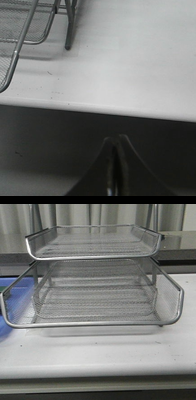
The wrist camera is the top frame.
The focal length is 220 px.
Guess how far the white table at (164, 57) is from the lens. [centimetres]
Around 40.1 cm.
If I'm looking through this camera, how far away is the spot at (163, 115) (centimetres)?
Around 35.6 cm.
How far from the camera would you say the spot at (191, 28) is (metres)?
Around 0.425 m.
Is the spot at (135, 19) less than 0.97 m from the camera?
Yes.
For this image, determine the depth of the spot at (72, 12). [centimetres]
Around 42.2 cm.
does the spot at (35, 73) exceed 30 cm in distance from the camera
Yes.
